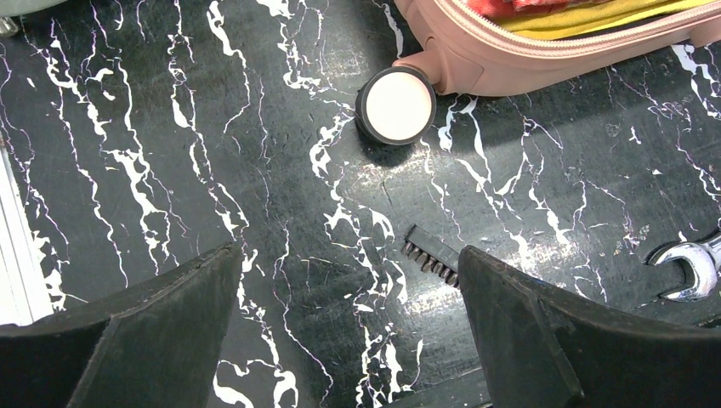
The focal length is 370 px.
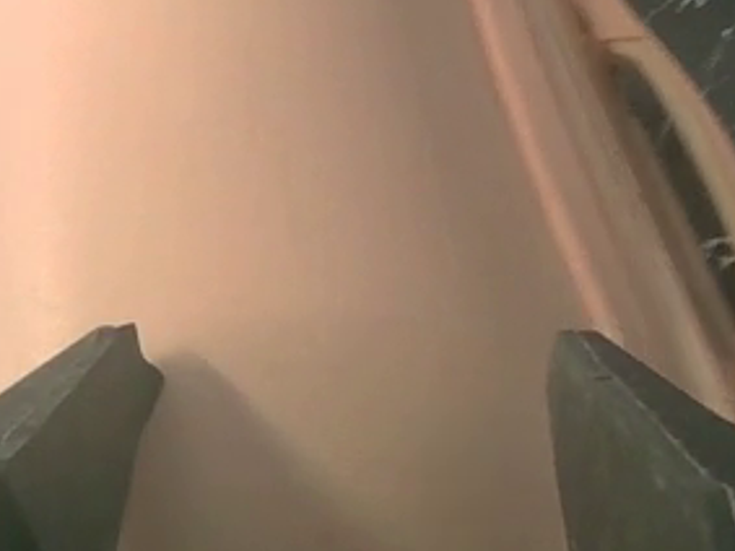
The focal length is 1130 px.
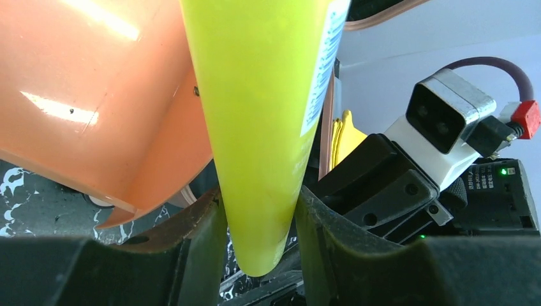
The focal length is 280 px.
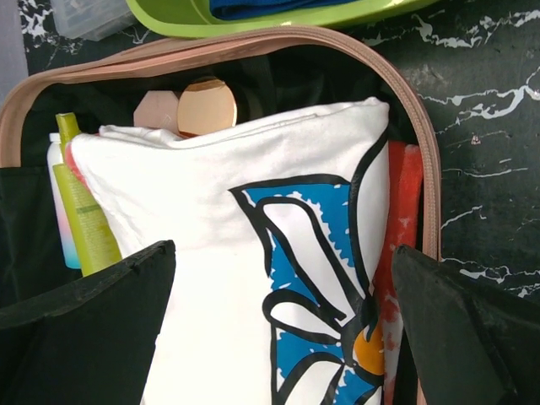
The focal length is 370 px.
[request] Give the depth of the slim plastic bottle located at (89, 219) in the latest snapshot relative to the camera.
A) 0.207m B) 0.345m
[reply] B) 0.345m
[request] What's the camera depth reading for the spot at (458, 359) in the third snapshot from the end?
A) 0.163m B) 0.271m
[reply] A) 0.163m
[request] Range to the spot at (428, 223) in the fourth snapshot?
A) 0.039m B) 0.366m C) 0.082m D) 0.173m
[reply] D) 0.173m
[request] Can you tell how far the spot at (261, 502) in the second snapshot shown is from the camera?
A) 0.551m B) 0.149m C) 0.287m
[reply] B) 0.149m
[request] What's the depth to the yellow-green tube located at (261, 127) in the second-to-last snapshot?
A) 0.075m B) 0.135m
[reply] A) 0.075m
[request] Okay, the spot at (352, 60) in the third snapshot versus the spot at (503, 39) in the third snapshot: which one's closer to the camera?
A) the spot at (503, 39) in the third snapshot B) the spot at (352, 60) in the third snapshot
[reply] A) the spot at (503, 39) in the third snapshot
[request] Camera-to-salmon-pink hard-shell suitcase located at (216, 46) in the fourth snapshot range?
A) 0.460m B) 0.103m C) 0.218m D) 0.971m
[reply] C) 0.218m
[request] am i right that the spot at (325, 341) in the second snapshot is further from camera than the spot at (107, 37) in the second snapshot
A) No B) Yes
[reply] A) No
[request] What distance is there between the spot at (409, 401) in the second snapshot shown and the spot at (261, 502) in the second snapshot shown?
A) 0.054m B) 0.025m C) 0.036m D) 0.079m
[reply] B) 0.025m
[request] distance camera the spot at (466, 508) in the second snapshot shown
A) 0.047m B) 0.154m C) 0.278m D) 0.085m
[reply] B) 0.154m
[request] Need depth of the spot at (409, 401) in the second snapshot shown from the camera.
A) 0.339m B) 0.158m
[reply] B) 0.158m
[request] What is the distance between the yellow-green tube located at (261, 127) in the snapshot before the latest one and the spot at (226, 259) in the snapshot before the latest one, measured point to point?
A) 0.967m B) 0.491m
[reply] B) 0.491m
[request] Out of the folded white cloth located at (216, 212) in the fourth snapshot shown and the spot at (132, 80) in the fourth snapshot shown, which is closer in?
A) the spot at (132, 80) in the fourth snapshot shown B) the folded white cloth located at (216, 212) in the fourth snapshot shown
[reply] B) the folded white cloth located at (216, 212) in the fourth snapshot shown
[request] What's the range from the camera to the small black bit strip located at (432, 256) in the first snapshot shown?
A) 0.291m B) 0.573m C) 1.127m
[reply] A) 0.291m
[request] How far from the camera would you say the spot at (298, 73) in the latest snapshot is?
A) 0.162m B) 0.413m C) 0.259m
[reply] C) 0.259m
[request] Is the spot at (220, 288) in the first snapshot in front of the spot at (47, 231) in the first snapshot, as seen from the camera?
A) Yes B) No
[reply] A) Yes
